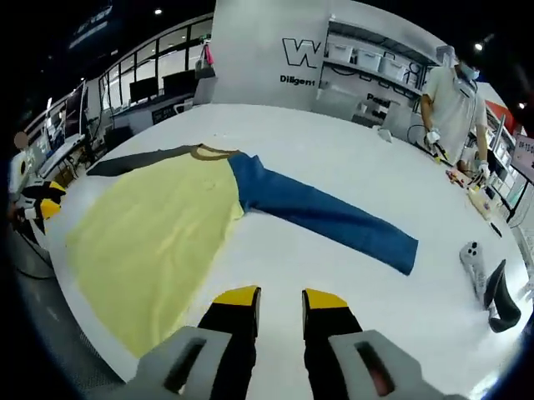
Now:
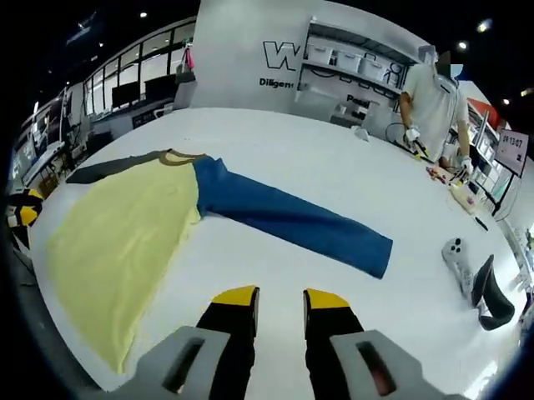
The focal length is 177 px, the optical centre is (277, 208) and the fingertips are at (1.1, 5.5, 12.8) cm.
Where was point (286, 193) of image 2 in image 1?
[323, 192]
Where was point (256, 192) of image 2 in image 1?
[295, 190]
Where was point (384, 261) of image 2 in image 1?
[411, 260]
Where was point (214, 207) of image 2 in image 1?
[257, 204]
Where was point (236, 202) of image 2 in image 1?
[277, 199]
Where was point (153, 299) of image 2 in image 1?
[197, 296]
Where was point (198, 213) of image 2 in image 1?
[241, 209]
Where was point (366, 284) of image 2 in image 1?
[394, 281]
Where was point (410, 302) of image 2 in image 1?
[431, 300]
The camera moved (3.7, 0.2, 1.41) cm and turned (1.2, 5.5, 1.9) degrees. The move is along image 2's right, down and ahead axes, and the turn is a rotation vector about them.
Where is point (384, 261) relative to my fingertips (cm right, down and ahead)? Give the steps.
Same point in image 1: (411, 260)
Lens distortion: too large to triangulate
Estimated depth ≈ 21.9 cm
Right of the camera ≈ 15.9 cm
Down from the camera ≈ 7.9 cm
From the fingertips = (right, down, depth) − fingertips = (15.9, 7.9, 21.9) − (1.1, 5.5, 12.8) = (14.8, 2.4, 9.1) cm
If I closed now, would that point be between the fingertips? no
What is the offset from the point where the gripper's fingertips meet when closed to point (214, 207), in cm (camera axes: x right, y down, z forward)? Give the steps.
Same point in image 1: (257, 204)
Lens distortion: too large to triangulate
Estimated depth ≈ 25.0 cm
Right of the camera ≈ -9.4 cm
Down from the camera ≈ -0.1 cm
From the fingertips = (right, down, depth) − fingertips = (-9.4, -0.1, 25.0) − (1.1, 5.5, 12.8) = (-10.5, -5.6, 12.2) cm
If I closed now, would that point be between the fingertips? no
